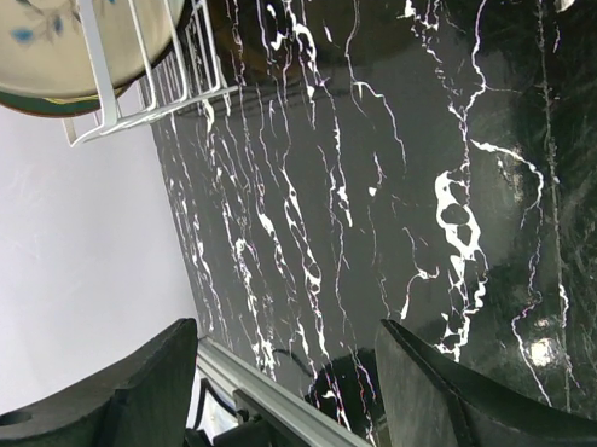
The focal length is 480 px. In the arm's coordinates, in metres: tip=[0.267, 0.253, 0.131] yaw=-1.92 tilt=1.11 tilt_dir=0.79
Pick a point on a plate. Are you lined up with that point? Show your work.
Plate: at (5, 29)
Spot straight below the gripper: (532, 248)
Offset right in the image ≈ -0.294 m
Offset up in the image ≈ 0.081 m
Image right, in the arm's axes = (cos(yaw), sin(yaw)) = (cos(-1.92), sin(-1.92)) = (-0.342, -0.940)
Image up, in the arm's axes = (-sin(yaw), cos(yaw)) = (0.940, -0.342)
Move = offset right · image right + offset up · image up = -0.294 · (-0.342, -0.940) + 0.081 · (0.940, -0.342) = (0.177, 0.249) m
Target = tip + move = (0.267, 0.253) + (0.177, 0.249) = (0.444, 0.502) m
Distance to move = √(0.177² + 0.249²) = 0.305 m
Lined up (within 0.02 m)? 0.305 ≥ 0.02, so no
